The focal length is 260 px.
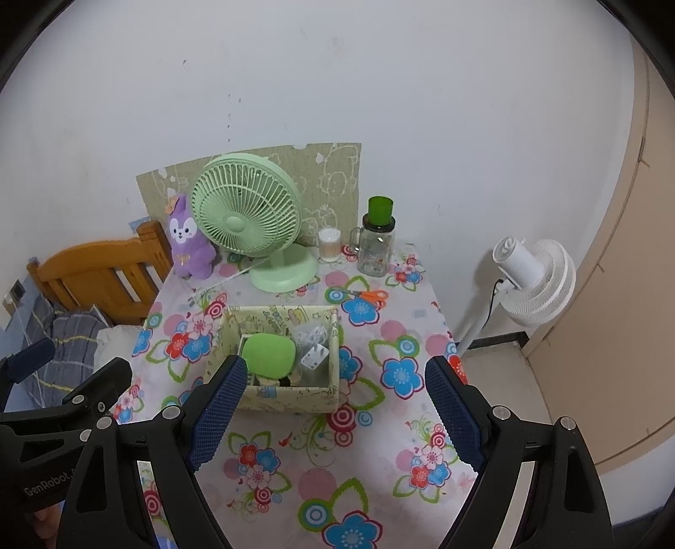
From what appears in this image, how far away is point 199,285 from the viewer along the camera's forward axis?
0.61 metres

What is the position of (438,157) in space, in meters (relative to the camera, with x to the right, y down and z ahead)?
(0.258, -0.331, 0.556)

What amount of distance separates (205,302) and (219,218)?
25.3 centimetres

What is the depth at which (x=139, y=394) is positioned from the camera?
1.273 feet

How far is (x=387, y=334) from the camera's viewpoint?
19.94 inches

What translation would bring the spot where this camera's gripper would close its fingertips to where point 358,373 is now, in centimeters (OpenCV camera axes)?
(3.9, 11.5, 31.7)

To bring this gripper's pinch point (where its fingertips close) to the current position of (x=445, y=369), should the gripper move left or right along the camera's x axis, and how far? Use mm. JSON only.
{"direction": "right", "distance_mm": 45}

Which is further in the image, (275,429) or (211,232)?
(211,232)

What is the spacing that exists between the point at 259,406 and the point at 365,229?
1.335ft

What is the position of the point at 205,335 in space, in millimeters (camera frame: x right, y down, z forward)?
(-282, 99, 506)

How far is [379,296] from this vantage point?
579mm

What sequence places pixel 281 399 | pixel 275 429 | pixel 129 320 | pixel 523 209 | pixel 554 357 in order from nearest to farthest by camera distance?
pixel 281 399 → pixel 275 429 → pixel 523 209 → pixel 129 320 → pixel 554 357

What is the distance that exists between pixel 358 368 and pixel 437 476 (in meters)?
0.24

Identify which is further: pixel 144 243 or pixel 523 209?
pixel 523 209

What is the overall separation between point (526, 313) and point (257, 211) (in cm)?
73.4

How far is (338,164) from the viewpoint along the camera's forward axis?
566mm

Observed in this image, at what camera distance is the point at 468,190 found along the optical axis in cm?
62.0

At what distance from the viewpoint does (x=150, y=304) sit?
79.7 centimetres

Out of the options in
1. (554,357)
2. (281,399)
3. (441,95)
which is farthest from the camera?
(554,357)

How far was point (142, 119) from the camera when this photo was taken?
0.40m

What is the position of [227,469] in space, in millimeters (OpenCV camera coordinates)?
(-173, 288, 317)

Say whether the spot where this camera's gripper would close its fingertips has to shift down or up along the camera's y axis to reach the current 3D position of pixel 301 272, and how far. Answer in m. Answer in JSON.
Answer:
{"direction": "up", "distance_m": 0.077}

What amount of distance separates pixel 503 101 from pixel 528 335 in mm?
1284

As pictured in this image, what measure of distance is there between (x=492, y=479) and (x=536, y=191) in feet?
2.98

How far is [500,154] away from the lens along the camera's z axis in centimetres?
53.7

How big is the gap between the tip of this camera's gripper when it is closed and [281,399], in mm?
254

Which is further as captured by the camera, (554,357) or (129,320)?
(554,357)
